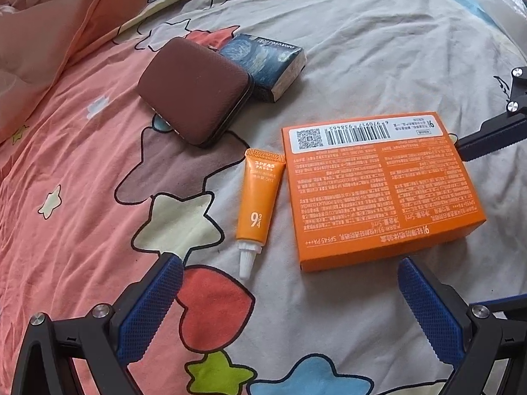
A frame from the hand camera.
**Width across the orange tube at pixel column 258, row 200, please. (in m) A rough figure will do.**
Something like 0.02 meters.

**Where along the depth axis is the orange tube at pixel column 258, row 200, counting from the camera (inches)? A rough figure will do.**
I'd say 5 inches.

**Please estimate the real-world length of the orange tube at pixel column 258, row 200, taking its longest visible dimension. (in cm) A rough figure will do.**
I'd put the orange tube at pixel column 258, row 200 at 7 centimeters.

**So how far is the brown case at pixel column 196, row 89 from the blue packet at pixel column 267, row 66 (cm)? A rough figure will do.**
Best guess: 5 centimeters.

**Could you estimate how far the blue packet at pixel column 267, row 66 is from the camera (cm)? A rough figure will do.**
The blue packet at pixel column 267, row 66 sits about 16 centimeters away.

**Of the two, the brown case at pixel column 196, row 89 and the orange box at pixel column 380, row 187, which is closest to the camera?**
The orange box sits closer.

